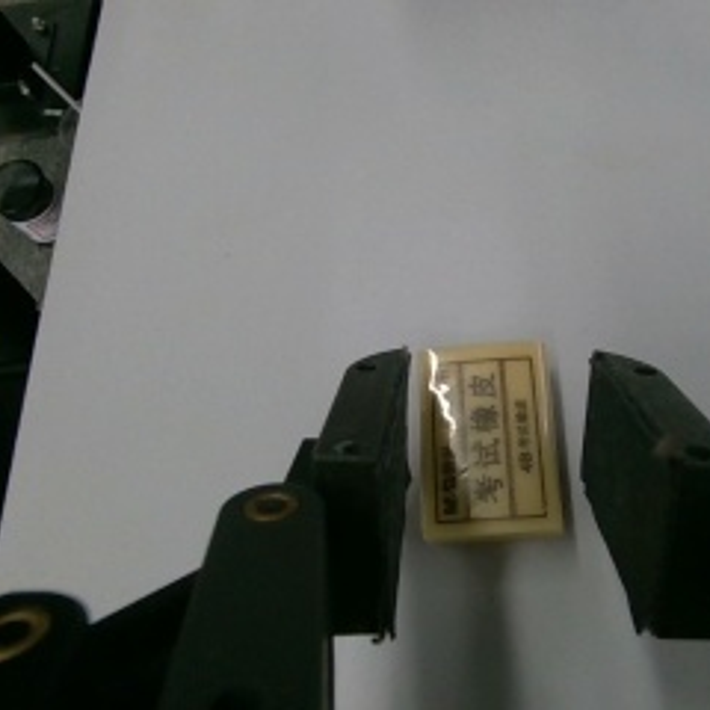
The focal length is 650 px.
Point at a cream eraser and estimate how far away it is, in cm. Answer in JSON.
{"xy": [489, 448], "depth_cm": 10.7}
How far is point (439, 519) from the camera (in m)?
0.104
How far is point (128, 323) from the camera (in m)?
0.140
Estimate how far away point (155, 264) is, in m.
0.145
